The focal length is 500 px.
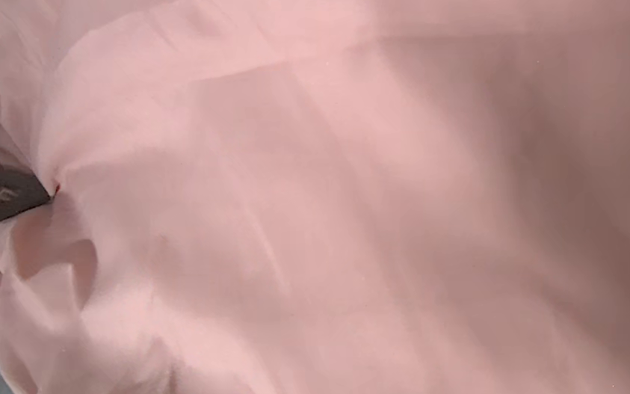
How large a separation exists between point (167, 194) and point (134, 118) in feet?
0.147

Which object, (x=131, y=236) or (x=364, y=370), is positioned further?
(x=131, y=236)

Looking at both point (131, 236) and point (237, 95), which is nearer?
point (237, 95)

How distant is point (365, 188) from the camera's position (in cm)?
14.9

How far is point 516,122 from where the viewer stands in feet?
0.384

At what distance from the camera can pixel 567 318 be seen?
0.106 meters

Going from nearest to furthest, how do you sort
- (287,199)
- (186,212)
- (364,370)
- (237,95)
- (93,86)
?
(364,370) → (287,199) → (237,95) → (186,212) → (93,86)

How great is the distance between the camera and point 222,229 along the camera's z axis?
20.0cm

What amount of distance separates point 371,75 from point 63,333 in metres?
0.228

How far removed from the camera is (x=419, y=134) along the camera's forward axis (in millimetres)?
134

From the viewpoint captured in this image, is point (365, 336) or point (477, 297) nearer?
point (477, 297)

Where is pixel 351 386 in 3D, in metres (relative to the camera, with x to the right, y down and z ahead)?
(0.011, 0.054, 0.150)

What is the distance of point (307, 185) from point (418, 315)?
0.183ft

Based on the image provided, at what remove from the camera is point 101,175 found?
29.0 cm

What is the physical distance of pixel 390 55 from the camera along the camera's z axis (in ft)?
0.464

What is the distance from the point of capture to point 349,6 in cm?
15.1

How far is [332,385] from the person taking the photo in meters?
0.155

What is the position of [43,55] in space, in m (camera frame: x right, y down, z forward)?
(-0.151, -0.075, 0.355)

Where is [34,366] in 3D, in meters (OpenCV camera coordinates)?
(-0.145, 0.088, 0.312)

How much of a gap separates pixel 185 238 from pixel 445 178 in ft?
0.403

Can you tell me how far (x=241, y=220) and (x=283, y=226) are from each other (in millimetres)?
23

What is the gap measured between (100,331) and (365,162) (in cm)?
18.1

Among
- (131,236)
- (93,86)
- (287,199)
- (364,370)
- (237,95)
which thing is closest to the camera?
(364,370)
